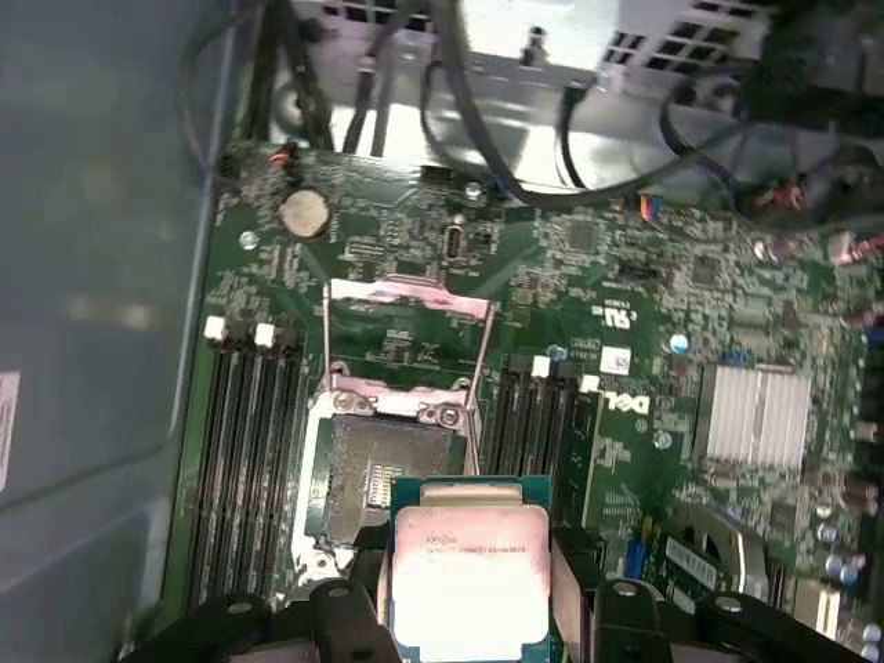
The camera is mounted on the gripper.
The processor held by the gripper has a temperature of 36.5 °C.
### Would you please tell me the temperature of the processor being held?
The processor's temperature is 36.5 °C.

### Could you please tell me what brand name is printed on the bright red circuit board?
The circuit board is actually green rather than red, and the name printed on it is Dell.

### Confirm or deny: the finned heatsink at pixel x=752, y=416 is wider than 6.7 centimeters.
no

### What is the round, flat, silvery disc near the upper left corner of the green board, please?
It is a coin cell battery.

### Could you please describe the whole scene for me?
A gripper holds a processor above a green Dell motherboard inside a metal computer case. The processor socket below has its retention levers raised, with black memory slots on both sides of it. Dark cables run across the top, and a silver heatsink sits on the right side of the board.

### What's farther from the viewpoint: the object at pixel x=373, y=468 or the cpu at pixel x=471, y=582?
the object at pixel x=373, y=468

